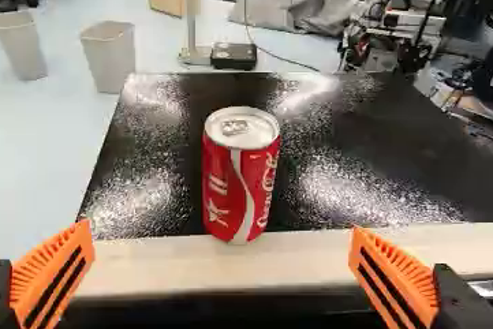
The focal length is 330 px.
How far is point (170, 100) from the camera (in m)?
0.490
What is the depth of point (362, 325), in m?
0.259
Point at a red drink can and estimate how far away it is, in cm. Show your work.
Position in the image: (253, 176)
Opposite edges: (203, 169), (273, 180)
Apparent size = √((273 - 203)² + (180 - 169)²) = 71 px
Physical size ≈ 5.3 cm
Depth = focal length × physical size / apparent size = 330 × 5.3 / 71 = 24.6 cm
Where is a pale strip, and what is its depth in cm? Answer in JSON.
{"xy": [310, 258], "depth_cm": 27.2}
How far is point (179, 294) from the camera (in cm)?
25.3
